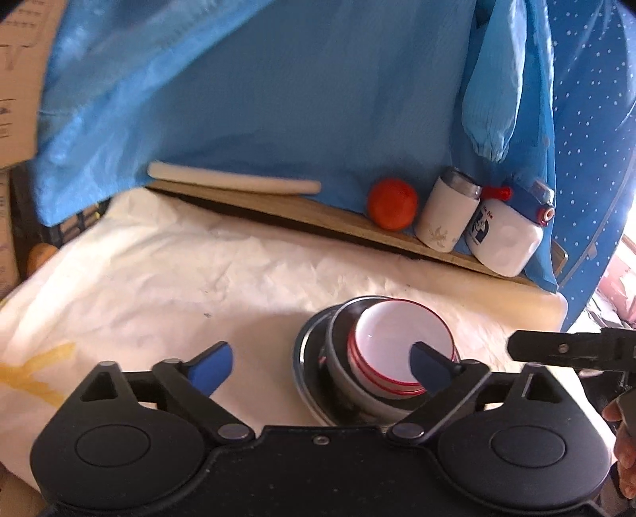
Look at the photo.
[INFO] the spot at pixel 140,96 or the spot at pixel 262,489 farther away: spot at pixel 140,96
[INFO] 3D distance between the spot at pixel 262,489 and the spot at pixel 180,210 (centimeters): 41.0
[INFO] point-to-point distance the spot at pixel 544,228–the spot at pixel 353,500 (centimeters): 47.3
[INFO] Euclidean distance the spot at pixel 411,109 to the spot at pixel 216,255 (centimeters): 31.0
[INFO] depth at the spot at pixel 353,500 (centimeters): 4.0
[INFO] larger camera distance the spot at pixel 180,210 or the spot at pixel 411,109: spot at pixel 180,210
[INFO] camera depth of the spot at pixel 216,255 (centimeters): 35.2
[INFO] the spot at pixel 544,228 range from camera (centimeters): 35.6
